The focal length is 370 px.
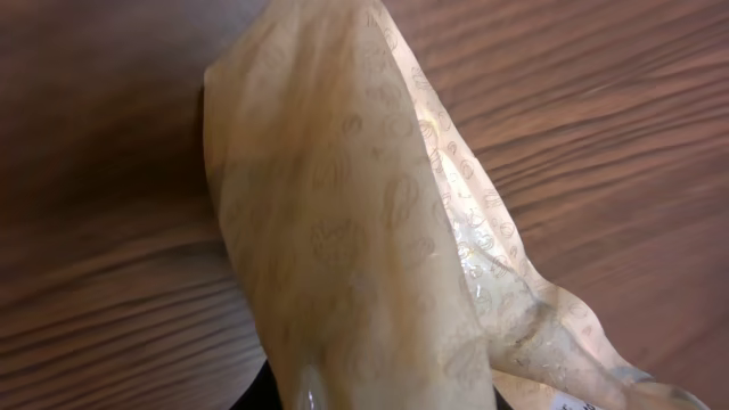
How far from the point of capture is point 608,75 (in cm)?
16.4

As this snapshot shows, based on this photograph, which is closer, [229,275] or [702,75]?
[229,275]

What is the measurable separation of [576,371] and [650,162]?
11.6cm

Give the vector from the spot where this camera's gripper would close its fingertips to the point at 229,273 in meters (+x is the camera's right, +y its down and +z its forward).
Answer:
(-0.049, -0.009, 0.040)

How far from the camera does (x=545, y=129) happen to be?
0.526 feet

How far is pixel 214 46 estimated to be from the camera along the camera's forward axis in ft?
0.383

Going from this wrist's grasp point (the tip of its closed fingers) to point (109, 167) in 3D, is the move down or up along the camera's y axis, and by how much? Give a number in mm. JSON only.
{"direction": "up", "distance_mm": 46}

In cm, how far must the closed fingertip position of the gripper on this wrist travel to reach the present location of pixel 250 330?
6.7

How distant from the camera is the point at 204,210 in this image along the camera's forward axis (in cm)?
12.8

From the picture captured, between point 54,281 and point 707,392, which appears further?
point 707,392

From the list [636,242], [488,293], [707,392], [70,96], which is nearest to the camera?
[70,96]

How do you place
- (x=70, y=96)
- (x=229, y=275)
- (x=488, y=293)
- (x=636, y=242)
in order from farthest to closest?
(x=636, y=242)
(x=488, y=293)
(x=229, y=275)
(x=70, y=96)

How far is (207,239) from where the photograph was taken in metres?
0.131

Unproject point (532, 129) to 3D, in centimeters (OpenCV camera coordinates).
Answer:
(7.1, -3.3, 15.9)

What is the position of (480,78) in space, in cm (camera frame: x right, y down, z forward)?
(4.5, -5.1, 14.6)

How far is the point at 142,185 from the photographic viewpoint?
120 millimetres

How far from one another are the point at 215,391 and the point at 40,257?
0.254ft

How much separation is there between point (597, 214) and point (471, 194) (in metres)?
0.079

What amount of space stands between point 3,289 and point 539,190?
0.203m

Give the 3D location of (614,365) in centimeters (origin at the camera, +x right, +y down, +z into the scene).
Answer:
(14.2, 9.1, 21.0)

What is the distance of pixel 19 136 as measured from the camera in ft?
0.354

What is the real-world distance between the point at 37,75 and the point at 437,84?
0.128 m

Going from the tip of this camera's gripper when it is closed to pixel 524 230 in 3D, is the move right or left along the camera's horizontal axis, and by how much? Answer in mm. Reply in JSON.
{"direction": "right", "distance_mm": 74}

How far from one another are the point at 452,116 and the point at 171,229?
0.367ft

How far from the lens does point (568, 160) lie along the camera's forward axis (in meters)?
0.168

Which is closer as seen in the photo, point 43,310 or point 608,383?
point 43,310

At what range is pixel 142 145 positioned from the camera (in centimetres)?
11.8
